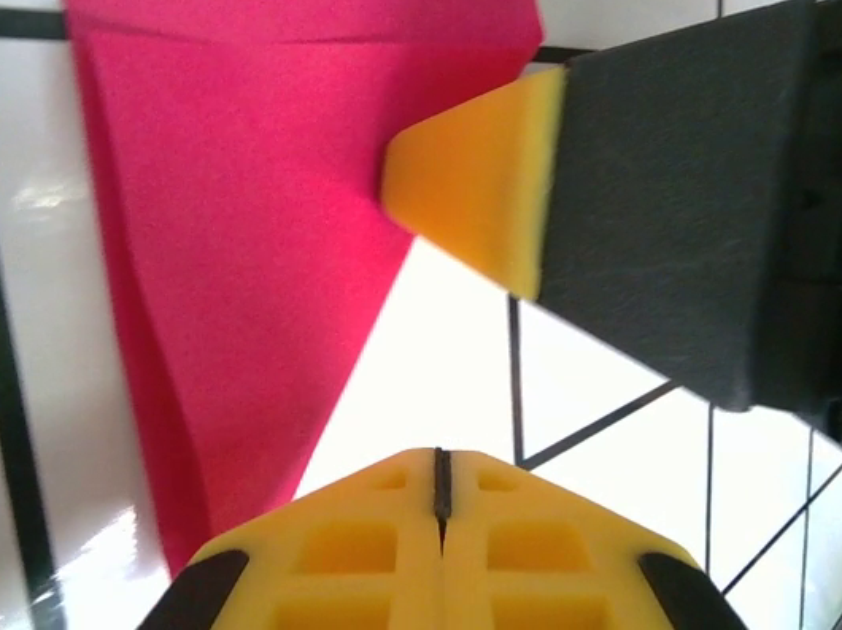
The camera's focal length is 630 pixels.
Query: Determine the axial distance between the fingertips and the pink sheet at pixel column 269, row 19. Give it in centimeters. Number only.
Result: 4.0
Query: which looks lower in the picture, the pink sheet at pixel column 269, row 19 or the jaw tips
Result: the jaw tips
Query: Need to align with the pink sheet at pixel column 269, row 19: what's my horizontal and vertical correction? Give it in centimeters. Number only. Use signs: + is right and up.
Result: [-2.9, 6.1]
